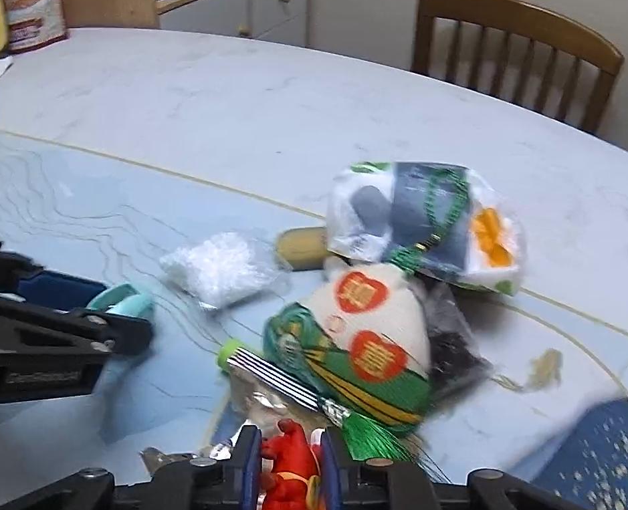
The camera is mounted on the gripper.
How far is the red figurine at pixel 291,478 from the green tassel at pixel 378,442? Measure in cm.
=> 7.3 centimetres
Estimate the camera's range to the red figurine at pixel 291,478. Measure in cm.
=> 12.1 centimetres
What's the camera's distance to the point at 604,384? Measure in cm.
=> 24.9 centimetres
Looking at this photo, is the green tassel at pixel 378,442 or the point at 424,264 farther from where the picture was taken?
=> the point at 424,264
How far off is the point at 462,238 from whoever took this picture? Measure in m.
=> 0.256 metres
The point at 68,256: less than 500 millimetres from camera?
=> yes
